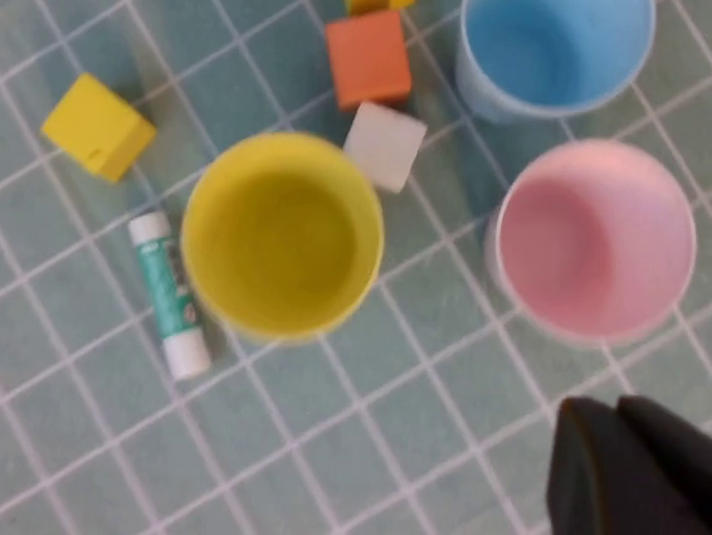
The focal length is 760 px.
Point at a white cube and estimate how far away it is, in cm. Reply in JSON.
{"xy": [384, 144], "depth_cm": 35.8}
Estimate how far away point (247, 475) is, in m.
0.383
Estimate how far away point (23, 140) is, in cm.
39.9
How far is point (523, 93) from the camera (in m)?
0.381
